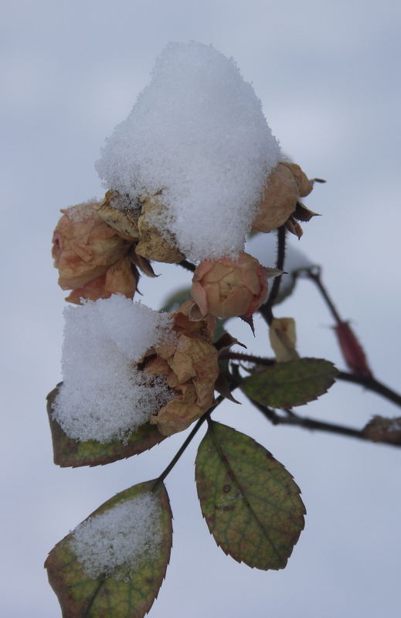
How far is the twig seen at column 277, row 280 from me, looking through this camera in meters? 0.273 m.
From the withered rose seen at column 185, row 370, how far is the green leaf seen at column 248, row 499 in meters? Just about 0.034 m.
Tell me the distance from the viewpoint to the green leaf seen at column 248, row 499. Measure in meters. Around 0.237 m.
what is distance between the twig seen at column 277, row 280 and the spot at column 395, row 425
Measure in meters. It's about 0.054 m.
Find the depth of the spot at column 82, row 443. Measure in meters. I'd say 0.244 m.
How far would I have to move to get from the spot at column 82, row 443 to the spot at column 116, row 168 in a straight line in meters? Roughly 0.065 m.
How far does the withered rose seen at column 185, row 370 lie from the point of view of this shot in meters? Maybe 0.230 m.
